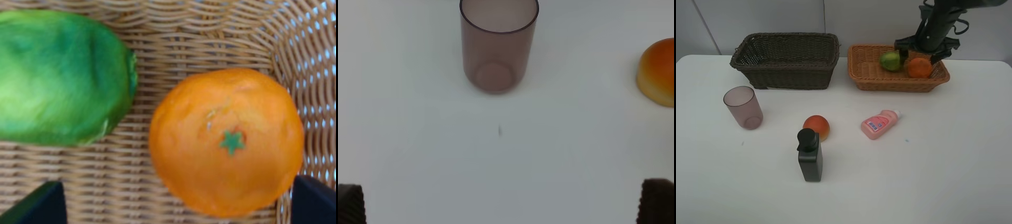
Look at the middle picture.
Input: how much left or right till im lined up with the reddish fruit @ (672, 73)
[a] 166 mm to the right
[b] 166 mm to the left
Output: a
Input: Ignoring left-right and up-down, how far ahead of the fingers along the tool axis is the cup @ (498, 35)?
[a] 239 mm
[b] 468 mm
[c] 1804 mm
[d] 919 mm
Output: a
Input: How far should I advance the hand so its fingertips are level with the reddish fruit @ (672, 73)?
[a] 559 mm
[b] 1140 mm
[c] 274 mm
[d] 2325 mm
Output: c
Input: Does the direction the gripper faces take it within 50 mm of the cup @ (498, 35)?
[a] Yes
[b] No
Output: a
